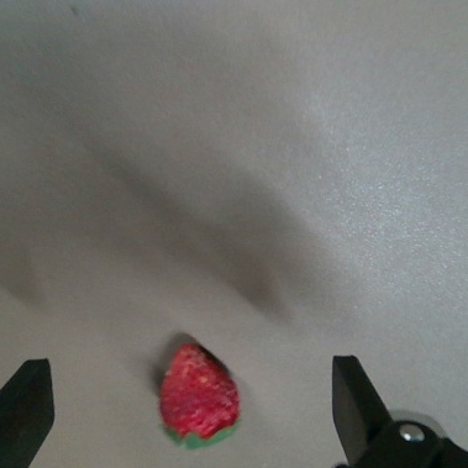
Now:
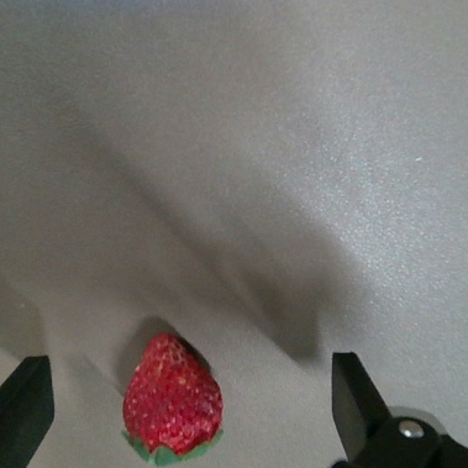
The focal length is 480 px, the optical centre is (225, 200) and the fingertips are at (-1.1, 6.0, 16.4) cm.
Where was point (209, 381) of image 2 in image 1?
[227, 380]
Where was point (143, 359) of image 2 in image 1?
[172, 365]
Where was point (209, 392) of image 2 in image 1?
[226, 388]
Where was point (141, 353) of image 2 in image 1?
[170, 360]
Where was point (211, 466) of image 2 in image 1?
[234, 450]
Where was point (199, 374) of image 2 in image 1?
[218, 375]
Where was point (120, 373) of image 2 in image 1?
[152, 376]
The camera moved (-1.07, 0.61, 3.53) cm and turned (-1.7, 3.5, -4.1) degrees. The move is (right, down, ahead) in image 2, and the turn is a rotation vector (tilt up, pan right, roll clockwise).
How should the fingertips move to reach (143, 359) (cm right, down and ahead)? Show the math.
Match in image 1: (172, 365)
Lens distortion: small
Corrected for the turn = (172, 365) rotated by (1.7, -3.5, 4.1) degrees = (132, 345)
Shift in y = 345 - 359 = -14 px
Pixels from centre = 345 - 200 = 145 px
Depth = (focal length * move down - pixels from centre * move ahead) / shift = (480 * 0.61 - 145 * 3.53) / (-14) = (292.8 - 511.85) / (-14) = -219.05 / (-14) = 15.6 cm
Right of the camera = (x - centre x) * depth / focal length = (143 - 225) * 15.6 / 480 = -2.7 cm
Down from the camera = (y - centre y) * depth / focal length = (359 - 200) * 15.6 / 480 = 5.2 cm
Offset = (right, down, depth) - fingertips = (-2.7, 5.2, 15.6) - (-1.1, 6.0, 16.4) = (-1.6, -0.8, -0.8) cm
Would the fingertips close on that exact spot? yes
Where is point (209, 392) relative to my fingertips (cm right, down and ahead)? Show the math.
Match in image 1: (226, 388)
Lens distortion: small
Corrected for the turn = (226, 388) rotated by (1.7, -3.5, 4.1) degrees = (184, 371)
Shift in x = 184 - 209 = -25 px
Pixels from centre = 184 - 225 = -41 px
Depth = (focal length * move right - pixels from centre * move ahead) / shift = (480 * (-1.07) - (-41) * 3.53) / (-25) = (-513.6 - (-144.73)) / (-25) = -368.87 / (-25) = 14.8 cm
Right of the camera = (x - centre x) * depth / focal length = (209 - 225) * 14.8 / 480 = -0.5 cm
Down from the camera = (y - centre y) * depth / focal length = (392 - 200) * 14.8 / 480 = 5.9 cm
Offset = (right, down, depth) - fingertips = (-0.5, 5.9, 14.8) - (-1.1, 6.0, 16.4) = (0.6, -0.1, -1.6) cm
Would the fingertips close on that exact spot? yes
